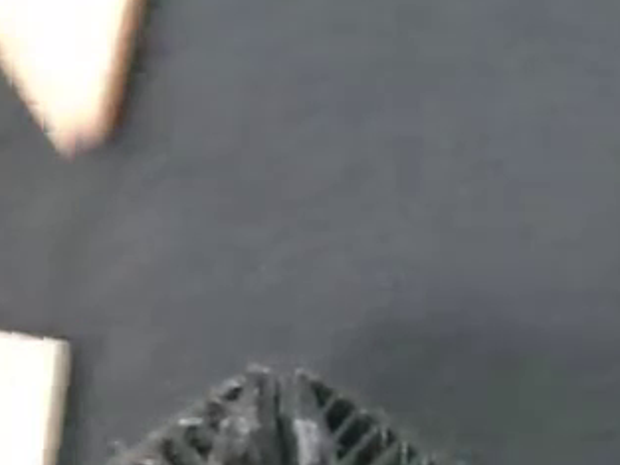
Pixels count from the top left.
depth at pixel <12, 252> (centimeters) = 14.6
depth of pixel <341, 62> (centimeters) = 14.9
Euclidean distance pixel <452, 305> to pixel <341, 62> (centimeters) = 4.4
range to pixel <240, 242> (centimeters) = 14.7
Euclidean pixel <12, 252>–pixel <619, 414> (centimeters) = 10.2
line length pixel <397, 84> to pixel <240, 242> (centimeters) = 3.7
